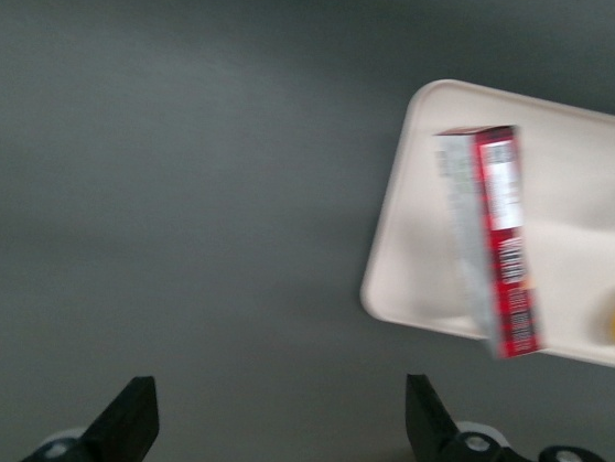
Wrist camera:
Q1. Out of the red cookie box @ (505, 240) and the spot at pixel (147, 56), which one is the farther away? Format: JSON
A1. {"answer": "spot at pixel (147, 56)"}

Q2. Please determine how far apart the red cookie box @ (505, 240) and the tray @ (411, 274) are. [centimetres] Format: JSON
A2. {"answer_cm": 16.4}

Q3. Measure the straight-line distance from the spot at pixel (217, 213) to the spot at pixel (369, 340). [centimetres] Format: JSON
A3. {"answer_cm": 22.9}

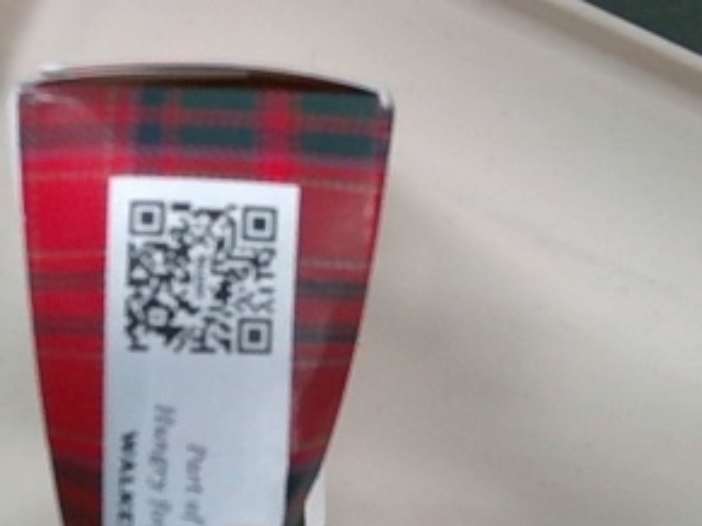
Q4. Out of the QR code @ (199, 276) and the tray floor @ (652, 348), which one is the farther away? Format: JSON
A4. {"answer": "tray floor"}

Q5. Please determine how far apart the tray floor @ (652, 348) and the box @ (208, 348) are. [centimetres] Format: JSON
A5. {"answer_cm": 16.3}

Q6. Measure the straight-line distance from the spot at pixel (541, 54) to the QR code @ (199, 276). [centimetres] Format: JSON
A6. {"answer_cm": 14.7}

